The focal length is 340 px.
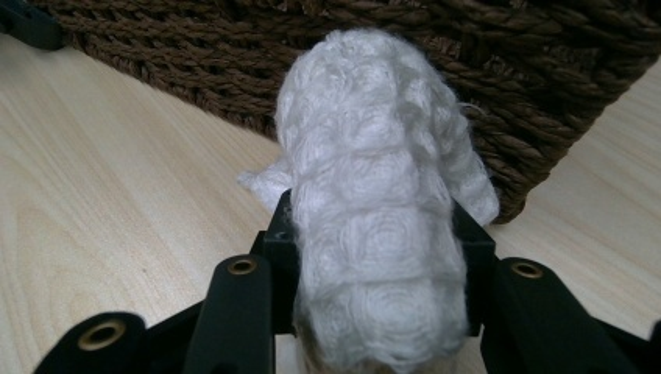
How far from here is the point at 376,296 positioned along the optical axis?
0.058 m

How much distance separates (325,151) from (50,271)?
0.417ft

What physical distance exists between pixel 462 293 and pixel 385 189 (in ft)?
0.084

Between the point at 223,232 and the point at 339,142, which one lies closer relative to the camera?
the point at 339,142

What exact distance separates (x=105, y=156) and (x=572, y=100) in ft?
0.583

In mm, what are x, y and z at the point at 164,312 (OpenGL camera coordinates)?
(-59, -45, -120)

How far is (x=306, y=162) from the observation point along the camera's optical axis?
74 mm

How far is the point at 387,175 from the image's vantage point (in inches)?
2.56

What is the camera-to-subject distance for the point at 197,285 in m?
0.124

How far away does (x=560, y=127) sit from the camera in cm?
8.4

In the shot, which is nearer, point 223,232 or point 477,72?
point 477,72

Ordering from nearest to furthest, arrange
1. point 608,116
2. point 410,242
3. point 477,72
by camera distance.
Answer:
point 410,242
point 477,72
point 608,116

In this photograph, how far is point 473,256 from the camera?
72 mm

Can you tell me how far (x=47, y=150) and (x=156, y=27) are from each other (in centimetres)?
8.5

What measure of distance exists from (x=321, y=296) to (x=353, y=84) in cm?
4.4

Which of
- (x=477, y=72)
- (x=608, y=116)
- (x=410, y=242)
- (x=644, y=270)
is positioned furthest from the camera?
(x=608, y=116)

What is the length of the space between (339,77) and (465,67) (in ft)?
0.109

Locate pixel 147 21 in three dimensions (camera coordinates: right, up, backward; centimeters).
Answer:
(-7.1, 6.4, -13.0)

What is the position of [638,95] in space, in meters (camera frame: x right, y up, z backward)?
(0.145, 0.043, -0.159)

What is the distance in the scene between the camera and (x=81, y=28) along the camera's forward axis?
0.166 m

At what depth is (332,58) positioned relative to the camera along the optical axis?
7.6 centimetres

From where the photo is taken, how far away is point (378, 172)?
2.58 inches

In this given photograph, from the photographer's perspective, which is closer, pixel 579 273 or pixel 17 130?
pixel 579 273
